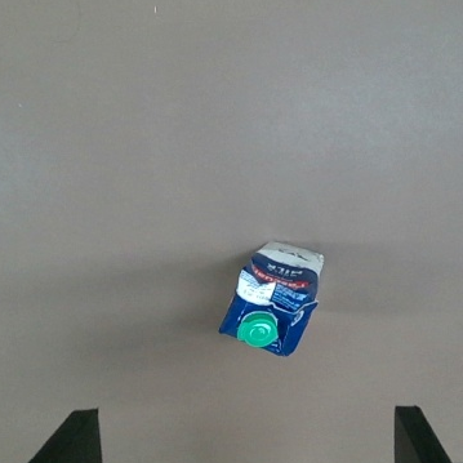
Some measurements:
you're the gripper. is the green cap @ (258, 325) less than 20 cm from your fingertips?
no
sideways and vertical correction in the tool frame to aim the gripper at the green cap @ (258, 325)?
0.5 cm left / 5.0 cm down
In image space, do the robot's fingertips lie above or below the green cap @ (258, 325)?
below
